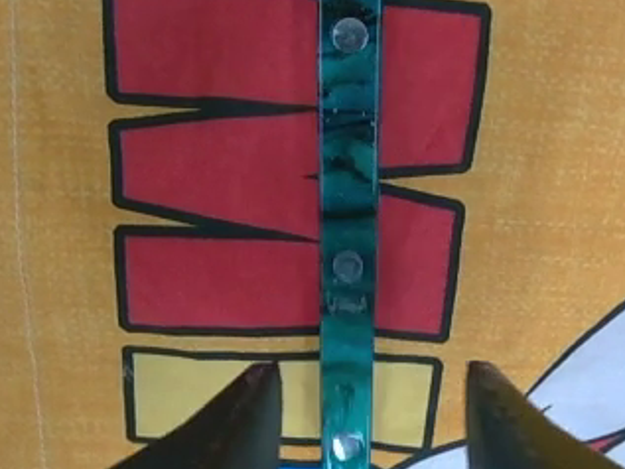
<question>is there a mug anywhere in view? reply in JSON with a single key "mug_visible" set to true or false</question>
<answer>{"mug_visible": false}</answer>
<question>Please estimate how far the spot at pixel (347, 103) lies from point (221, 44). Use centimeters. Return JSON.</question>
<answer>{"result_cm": 2.7}</answer>
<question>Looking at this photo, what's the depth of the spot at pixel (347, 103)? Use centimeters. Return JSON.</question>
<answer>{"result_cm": 15.3}</answer>
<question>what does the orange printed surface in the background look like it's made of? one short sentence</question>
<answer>It looks like woven fabric.</answer>
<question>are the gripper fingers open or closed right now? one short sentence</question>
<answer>The gripper fingers are open.</answer>
